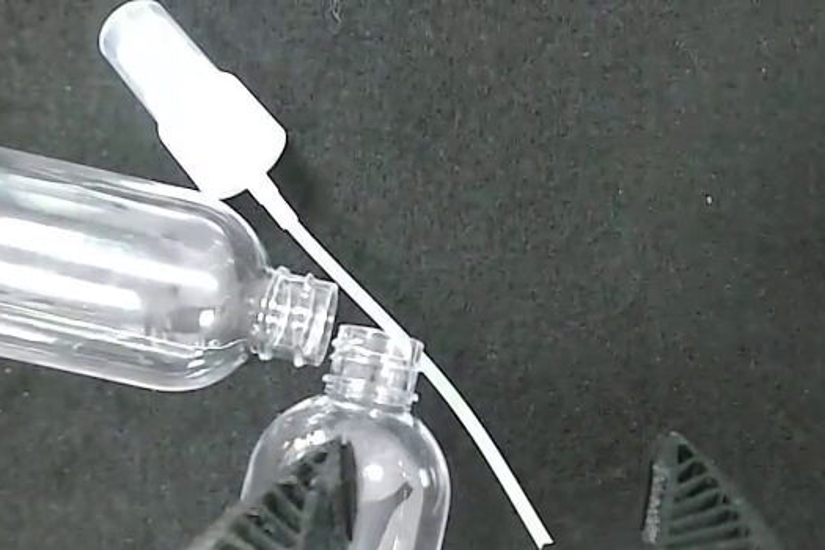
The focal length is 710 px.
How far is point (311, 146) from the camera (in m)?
0.183
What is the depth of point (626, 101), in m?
0.187
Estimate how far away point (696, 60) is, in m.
0.188
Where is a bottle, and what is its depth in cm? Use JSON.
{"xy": [74, 267], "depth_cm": 13.9}
